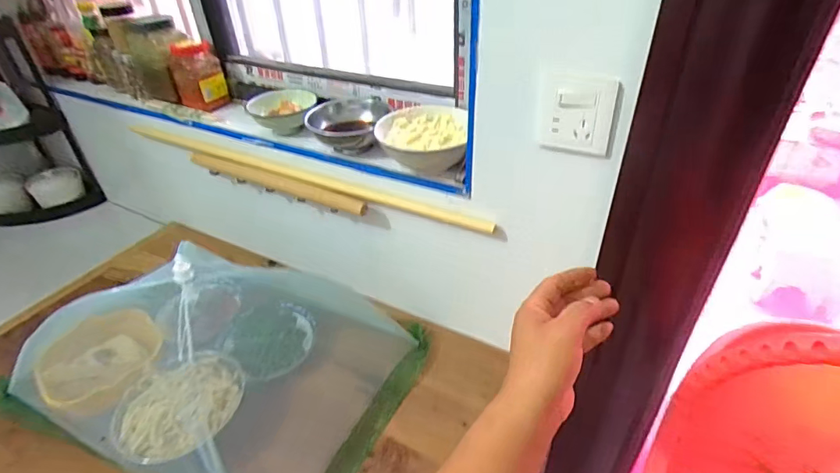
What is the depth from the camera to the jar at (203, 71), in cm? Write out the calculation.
Opposite edges: (188, 40), (209, 112)
Actual size parallel to the image plane ≈ 16.0 cm
Apparent size = sqrt((209 - 188)^2 + (112 - 40)^2) = 75 px
Focal length ≈ 470 px
Distance = focal length * actual size / apparent size = 470 * 16.0 / 75 = 100.3 cm
